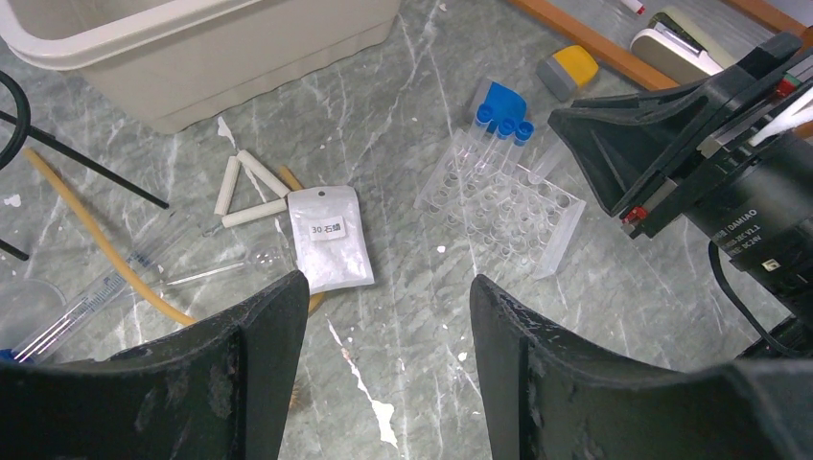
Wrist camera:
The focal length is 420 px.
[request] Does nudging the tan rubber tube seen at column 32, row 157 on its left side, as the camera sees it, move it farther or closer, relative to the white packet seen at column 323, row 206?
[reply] Closer.
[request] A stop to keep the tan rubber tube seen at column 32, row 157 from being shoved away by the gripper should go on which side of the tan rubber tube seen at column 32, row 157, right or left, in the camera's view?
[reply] Left.
